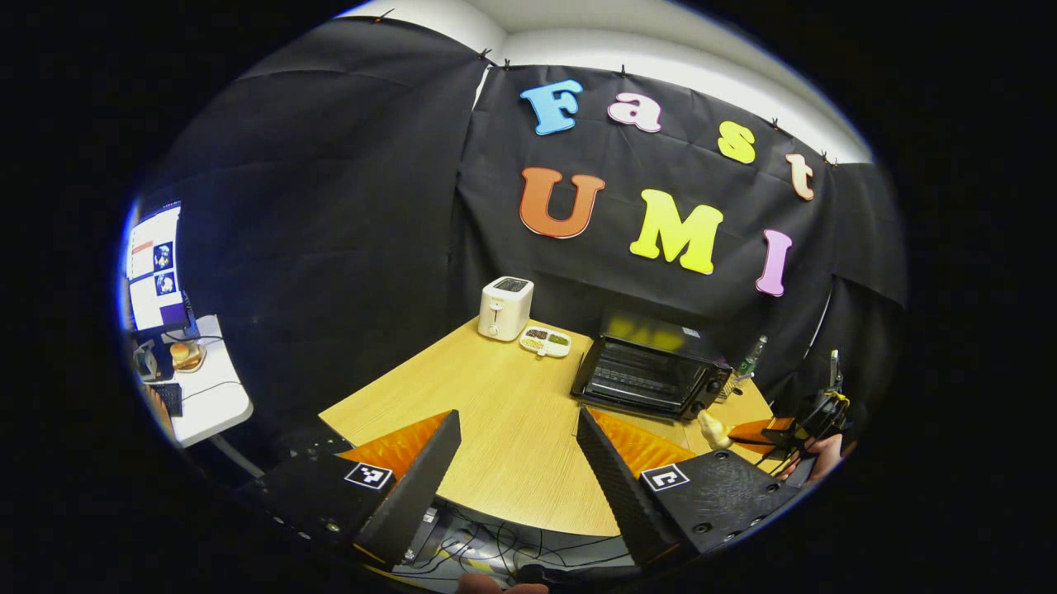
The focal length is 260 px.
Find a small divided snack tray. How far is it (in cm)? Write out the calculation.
Pixel: (545, 341)
Opposite edges: (521, 335), (570, 349)
Size in the image = sqrt((570 - 521)^2 + (349 - 335)^2) = 51 px
Actual size ≈ 15.4 cm
Distance = focal length * actual size / size in the image = 260 * 15.4 / 51 = 78.5 cm
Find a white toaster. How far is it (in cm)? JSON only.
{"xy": [508, 291], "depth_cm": 73.0}
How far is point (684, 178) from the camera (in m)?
0.758
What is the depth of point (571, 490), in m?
0.306
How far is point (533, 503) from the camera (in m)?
0.275
